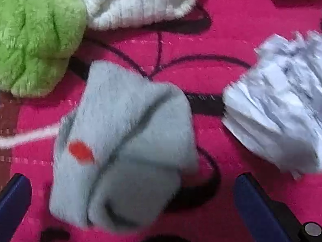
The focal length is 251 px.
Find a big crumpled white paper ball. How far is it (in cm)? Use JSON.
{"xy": [296, 108], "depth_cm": 7.6}
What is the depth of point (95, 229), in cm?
12.0
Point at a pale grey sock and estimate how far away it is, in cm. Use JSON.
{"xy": [125, 148], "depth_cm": 9.4}
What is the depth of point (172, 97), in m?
0.108
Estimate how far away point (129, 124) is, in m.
0.094
